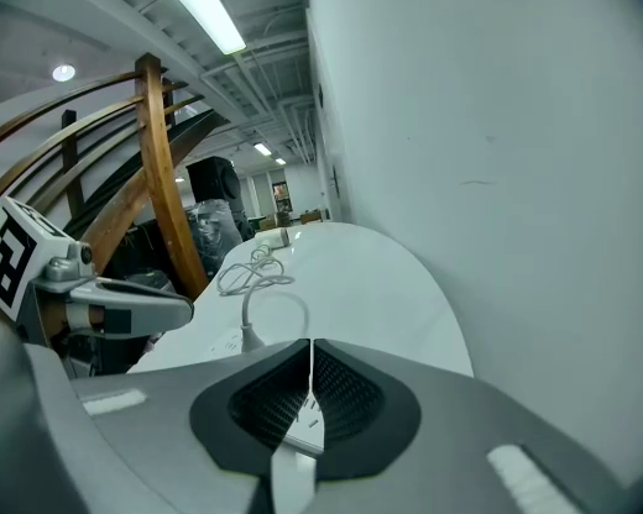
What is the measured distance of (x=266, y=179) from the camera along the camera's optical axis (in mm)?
3672

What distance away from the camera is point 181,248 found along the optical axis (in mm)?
1097

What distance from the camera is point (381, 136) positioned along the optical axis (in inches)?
17.05

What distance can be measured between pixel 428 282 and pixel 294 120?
10.432ft

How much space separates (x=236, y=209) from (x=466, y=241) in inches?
107.06

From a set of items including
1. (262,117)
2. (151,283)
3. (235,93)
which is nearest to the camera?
(151,283)

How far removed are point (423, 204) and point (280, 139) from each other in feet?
12.376

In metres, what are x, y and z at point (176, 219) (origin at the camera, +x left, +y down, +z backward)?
(0.977, -0.250, -1.053)

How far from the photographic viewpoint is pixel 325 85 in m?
0.963

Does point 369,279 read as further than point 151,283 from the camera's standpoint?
No

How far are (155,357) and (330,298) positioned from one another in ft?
1.029

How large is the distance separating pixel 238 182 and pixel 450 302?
2.975 meters

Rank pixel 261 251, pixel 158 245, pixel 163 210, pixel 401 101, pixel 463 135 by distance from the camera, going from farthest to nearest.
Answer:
pixel 158 245 → pixel 163 210 → pixel 261 251 → pixel 401 101 → pixel 463 135

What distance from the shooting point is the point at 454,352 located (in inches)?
6.75

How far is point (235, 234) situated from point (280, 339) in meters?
1.902

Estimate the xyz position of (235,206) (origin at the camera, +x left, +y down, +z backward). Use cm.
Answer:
(120.5, -70.3, -243.6)

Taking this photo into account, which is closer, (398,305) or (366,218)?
(398,305)

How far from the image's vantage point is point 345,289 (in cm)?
33.9

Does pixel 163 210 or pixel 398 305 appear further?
pixel 163 210

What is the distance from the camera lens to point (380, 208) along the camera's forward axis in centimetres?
59.8

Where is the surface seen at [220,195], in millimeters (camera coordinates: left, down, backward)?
(1283, -780, -2143)

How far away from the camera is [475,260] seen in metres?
0.216

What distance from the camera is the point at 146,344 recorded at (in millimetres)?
128
